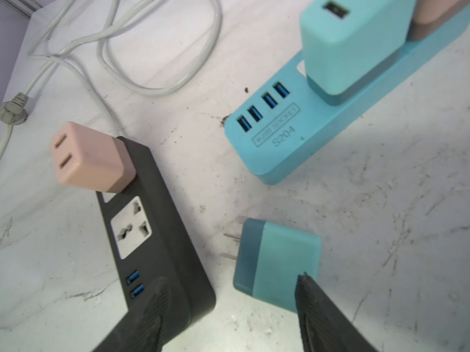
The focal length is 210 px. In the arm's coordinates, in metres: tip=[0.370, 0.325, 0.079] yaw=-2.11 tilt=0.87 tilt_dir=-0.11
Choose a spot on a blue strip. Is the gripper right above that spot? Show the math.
Blue strip: pixel (290, 140)
Going straight down, the gripper lands at: (252, 275)
Gap right in the picture ≈ 0.030 m
Gap up in the picture ≈ 0.073 m
Picture right, in the arm's axes = (cos(yaw), sin(yaw)) = (cos(-2.11), sin(-2.11)) = (-0.513, -0.858)
Picture up, in the arm's axes = (-sin(yaw), cos(yaw)) = (0.858, -0.513)
Move = gap right × picture right + gap up × picture up = 0.030 × (-0.513, -0.858) + 0.073 × (0.858, -0.513) = (0.047, -0.063) m
Goal = tip + move = (0.370, 0.325) + (0.047, -0.063) = (0.417, 0.262) m
Distance to move = √(0.047² + (-0.063)²) = 0.079 m
Lined up (within 0.02 m)? 0.079 ≥ 0.02, so no
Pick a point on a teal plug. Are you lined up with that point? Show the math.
Teal plug: pixel (278, 265)
Going straight down, the gripper lands at: (252, 275)
Gap right in the picture ≈ 0.016 m
Gap up in the picture ≈ 0.006 m
Picture right, in the arm's axes = (cos(yaw), sin(yaw)) = (cos(-2.11), sin(-2.11)) = (-0.513, -0.858)
Picture up, in the arm's axes = (-sin(yaw), cos(yaw)) = (0.858, -0.513)
Move = gap right × picture right + gap up × picture up = 0.016 × (-0.513, -0.858) + 0.006 × (0.858, -0.513) = (-0.003, -0.017) m
Goal = tip + move = (0.370, 0.325) + (-0.003, -0.017) = (0.367, 0.308) m
Distance to move = √((-0.003)² + (-0.017)²) = 0.017 m
Lined up (within 0.02 m)? 0.017 < 0.02, so yes
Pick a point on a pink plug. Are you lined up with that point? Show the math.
Pink plug: pixel (91, 159)
Going straight down, the gripper lands at: (252, 275)
Gap right in the picture ≈ -0.094 m
Gap up in the picture ≈ 0.068 m
Picture right, in the arm's axes = (cos(yaw), sin(yaw)) = (cos(-2.11), sin(-2.11)) = (-0.513, -0.858)
Picture up, in the arm's axes = (-sin(yaw), cos(yaw)) = (0.858, -0.513)
Move = gap right × picture right + gap up × picture up = -0.094 × (-0.513, -0.858) + 0.068 × (0.858, -0.513) = (0.107, 0.046) m
Goal = tip + move = (0.370, 0.325) + (0.107, 0.046) = (0.477, 0.371) m
Distance to move = √(0.107² + 0.046²) = 0.116 m
Lined up (within 0.02 m)? 0.116 ≥ 0.02, so no
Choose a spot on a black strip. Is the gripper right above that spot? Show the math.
Black strip: pixel (181, 252)
Going straight down, the gripper lands at: (252, 275)
Gap right in the picture ≈ -0.058 m
Gap up in the picture ≈ 0.011 m
Picture right, in the arm's axes = (cos(yaw), sin(yaw)) = (cos(-2.11), sin(-2.11)) = (-0.513, -0.858)
Picture up, in the arm's axes = (-sin(yaw), cos(yaw)) = (0.858, -0.513)
Move = gap right × picture right + gap up × picture up = -0.058 × (-0.513, -0.858) + 0.011 × (0.858, -0.513) = (0.039, 0.044) m
Goal = tip + move = (0.370, 0.325) + (0.039, 0.044) = (0.409, 0.369) m
Distance to move = √(0.039² + 0.044²) = 0.059 m
Lined up (within 0.02 m)? 0.059 ≥ 0.02, so no
